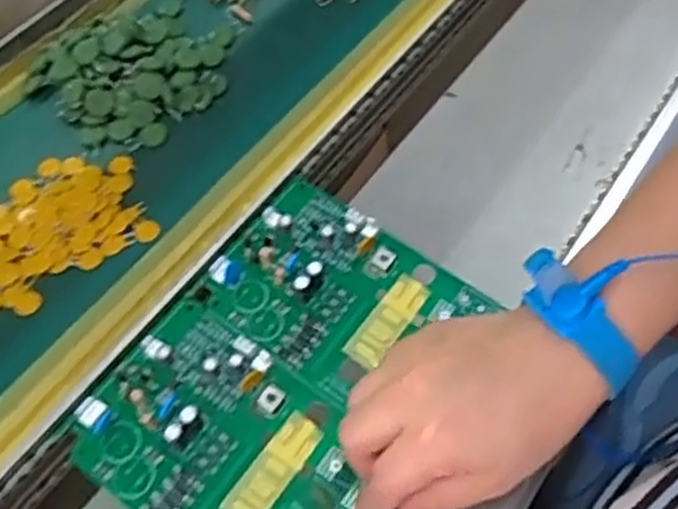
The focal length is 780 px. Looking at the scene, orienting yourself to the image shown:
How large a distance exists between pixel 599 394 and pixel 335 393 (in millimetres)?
141

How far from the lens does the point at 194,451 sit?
0.411 m

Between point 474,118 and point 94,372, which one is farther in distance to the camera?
point 474,118

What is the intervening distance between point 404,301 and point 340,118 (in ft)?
0.434

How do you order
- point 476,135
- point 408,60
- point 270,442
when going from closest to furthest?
point 270,442
point 408,60
point 476,135

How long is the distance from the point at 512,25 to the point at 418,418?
1.439ft

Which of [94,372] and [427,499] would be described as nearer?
[427,499]

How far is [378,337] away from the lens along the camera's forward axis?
43.2 centimetres

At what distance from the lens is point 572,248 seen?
450mm

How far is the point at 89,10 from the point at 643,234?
1.297 feet

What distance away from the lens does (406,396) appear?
0.345 m

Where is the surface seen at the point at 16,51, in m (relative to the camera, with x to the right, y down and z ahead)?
(-0.212, -0.135, 0.515)

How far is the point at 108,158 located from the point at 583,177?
0.353 m

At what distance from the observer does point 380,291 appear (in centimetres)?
44.2

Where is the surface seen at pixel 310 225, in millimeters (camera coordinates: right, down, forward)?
(-16, -18, 465)

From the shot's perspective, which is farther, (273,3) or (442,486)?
(273,3)

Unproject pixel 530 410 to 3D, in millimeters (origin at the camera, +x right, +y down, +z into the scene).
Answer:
(80, 64, 329)

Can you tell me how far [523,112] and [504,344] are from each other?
33.9 cm

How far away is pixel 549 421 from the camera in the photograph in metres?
0.335

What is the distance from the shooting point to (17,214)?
46.7cm

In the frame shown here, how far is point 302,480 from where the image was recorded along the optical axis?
0.399m

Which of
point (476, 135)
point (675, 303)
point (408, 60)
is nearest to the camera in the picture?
point (675, 303)

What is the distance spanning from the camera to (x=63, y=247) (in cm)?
45.4
